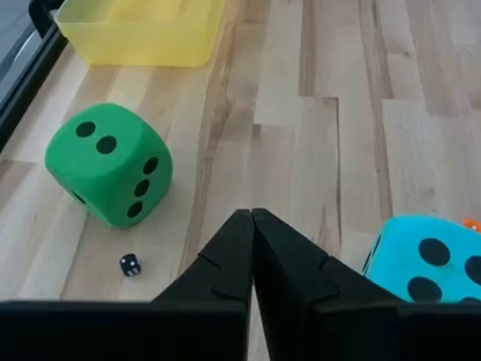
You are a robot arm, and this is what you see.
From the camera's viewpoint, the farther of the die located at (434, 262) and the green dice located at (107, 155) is the green dice.
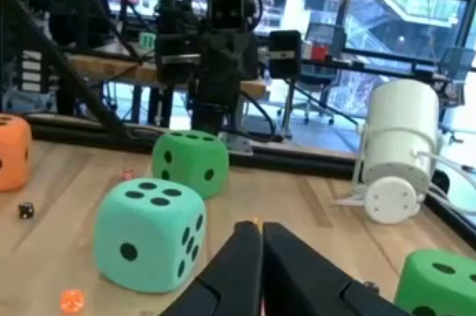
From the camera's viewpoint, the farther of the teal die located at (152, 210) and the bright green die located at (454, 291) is the teal die.
